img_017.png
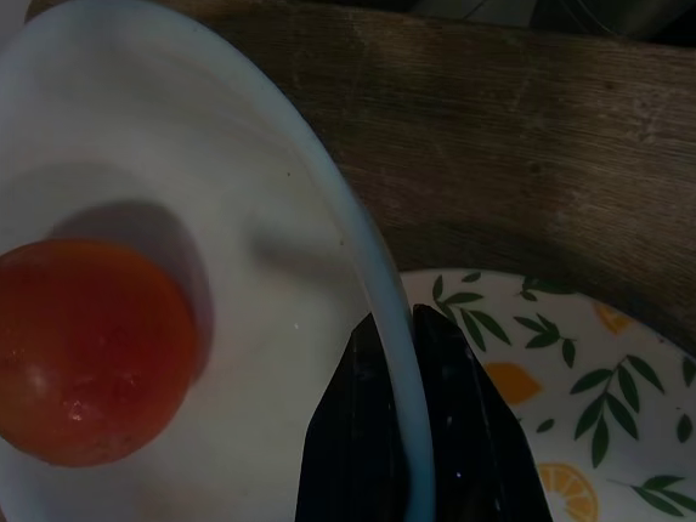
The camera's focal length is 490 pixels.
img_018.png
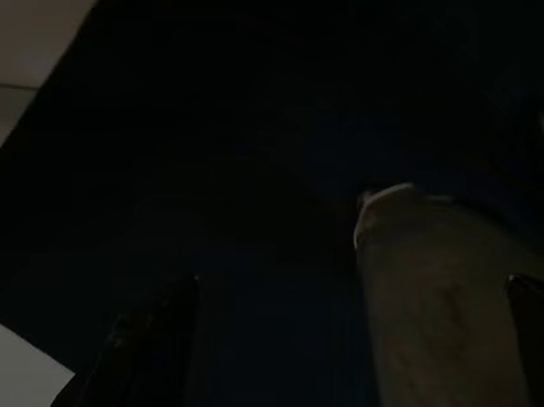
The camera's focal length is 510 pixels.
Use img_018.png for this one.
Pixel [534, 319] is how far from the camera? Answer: Its depth is about 9.3 centimetres.
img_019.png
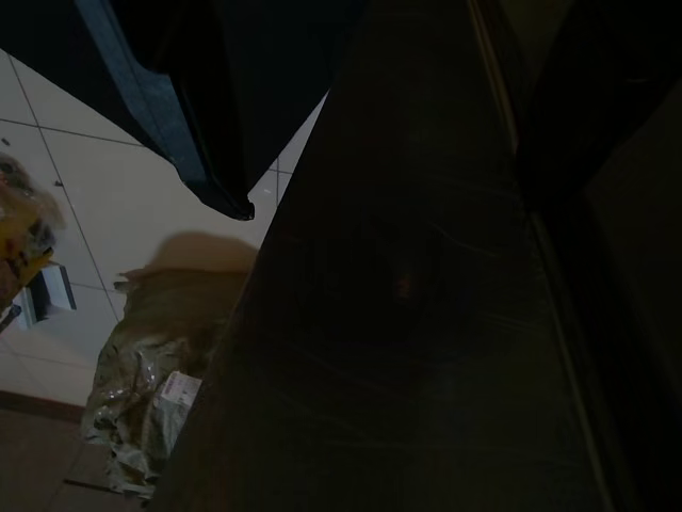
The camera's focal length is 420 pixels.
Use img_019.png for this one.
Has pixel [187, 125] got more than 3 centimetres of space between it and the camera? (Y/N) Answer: Y
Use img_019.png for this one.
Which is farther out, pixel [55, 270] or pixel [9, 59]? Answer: That would be pixel [55, 270].
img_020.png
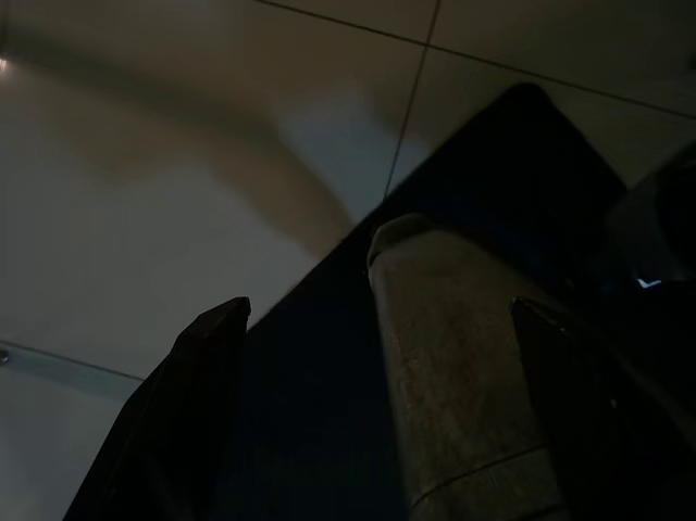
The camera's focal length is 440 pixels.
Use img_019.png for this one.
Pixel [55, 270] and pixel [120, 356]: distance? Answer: I'd say 48.0 centimetres.
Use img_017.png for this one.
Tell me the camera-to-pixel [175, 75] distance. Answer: Around 10.2 centimetres.
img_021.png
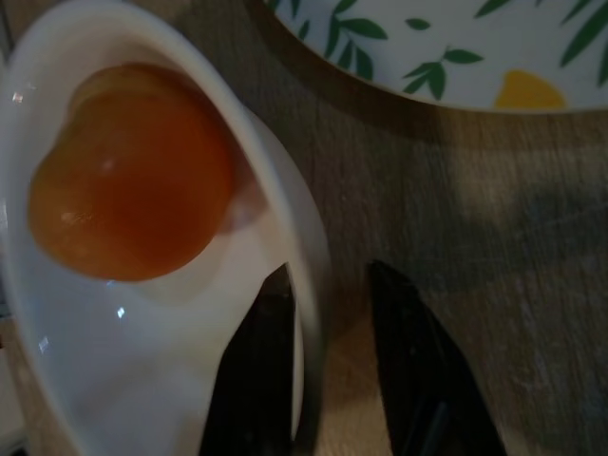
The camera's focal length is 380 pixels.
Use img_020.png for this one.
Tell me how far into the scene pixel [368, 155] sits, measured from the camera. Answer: Pixel [368, 155] sits about 62.7 centimetres away.
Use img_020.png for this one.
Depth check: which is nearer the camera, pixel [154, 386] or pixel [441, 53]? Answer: Pretty sure it's pixel [154, 386].
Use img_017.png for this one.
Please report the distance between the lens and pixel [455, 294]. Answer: Pixel [455, 294] sits about 17.3 centimetres away.
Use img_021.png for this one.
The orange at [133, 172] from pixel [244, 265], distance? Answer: I'd say 5.2 centimetres.
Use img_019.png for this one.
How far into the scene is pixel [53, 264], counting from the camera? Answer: I'd estimate 119.2 centimetres.
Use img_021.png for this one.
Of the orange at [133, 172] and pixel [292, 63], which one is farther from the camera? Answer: Pixel [292, 63], by depth.
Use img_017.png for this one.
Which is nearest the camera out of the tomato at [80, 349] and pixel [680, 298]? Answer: That's the tomato at [80, 349].
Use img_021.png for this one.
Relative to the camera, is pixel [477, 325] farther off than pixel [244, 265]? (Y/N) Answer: N
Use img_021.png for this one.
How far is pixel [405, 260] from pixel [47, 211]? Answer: Roughly 9.7 centimetres.
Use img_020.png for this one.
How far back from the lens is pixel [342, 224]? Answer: Somewhere near 63.0 centimetres.
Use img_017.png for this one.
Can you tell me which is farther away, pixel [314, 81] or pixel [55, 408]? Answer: Pixel [314, 81], it's more distant.
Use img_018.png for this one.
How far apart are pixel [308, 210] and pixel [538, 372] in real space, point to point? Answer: 51.0 centimetres
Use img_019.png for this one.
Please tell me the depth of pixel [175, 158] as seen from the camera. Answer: The camera is 8.1 centimetres from pixel [175, 158].
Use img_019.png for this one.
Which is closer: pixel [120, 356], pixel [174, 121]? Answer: Pixel [174, 121], I think.
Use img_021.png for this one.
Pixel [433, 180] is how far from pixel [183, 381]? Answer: Best guess: 12.4 centimetres.
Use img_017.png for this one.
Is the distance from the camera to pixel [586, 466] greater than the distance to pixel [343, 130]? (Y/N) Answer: N
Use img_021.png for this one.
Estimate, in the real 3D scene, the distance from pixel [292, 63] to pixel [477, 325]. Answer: Estimated: 9.4 centimetres.
